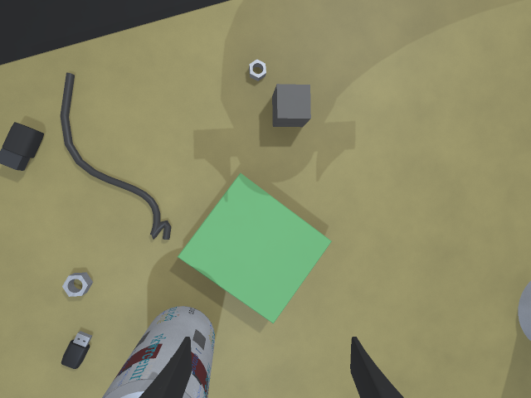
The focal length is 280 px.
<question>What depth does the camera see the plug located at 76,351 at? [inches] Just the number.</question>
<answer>10.4</answer>
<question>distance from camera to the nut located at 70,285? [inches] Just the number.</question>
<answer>10.5</answer>
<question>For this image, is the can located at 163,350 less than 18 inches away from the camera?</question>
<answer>Yep.</answer>
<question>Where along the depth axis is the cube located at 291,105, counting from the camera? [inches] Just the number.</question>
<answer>10.3</answer>
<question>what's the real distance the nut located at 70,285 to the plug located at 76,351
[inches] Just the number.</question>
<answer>2.4</answer>
